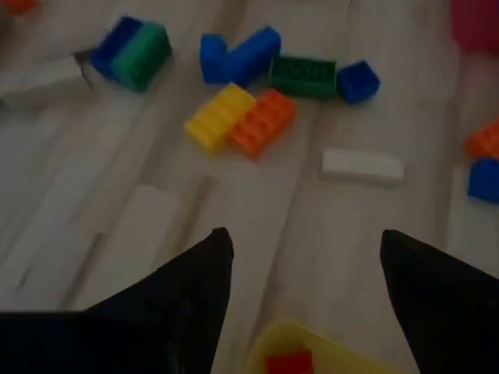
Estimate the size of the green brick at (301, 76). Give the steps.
Real size ≈ 6.5 cm
Endpoints: (269, 73), (336, 81)
Size in the image = √((336 - 269)² + (81 - 73)²) = 67 px
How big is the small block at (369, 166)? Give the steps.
Real size ≈ 7.3 cm
Endpoints: (322, 161), (404, 171)
Size in the image = √((404 - 322)² + (171 - 161)²) = 83 px
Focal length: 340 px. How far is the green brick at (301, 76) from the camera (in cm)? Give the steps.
Distance from the camera = focal length · real size / size in the image = 340 · 6.5 / 67 = 33.0 cm
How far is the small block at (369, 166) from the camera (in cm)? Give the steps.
Distance from the camera = focal length · real size / size in the image = 340 · 7.3 / 83 = 29.9 cm
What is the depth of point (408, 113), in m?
0.34
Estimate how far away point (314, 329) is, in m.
0.26
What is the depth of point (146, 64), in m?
0.32
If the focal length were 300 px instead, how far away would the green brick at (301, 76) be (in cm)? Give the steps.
Distance from the camera = focal length · real size / size in the image = 300 · 6.5 / 67 = 29.1 cm
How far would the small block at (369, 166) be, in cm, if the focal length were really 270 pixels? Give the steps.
Distance from the camera = focal length · real size / size in the image = 270 · 7.3 / 83 = 23.7 cm
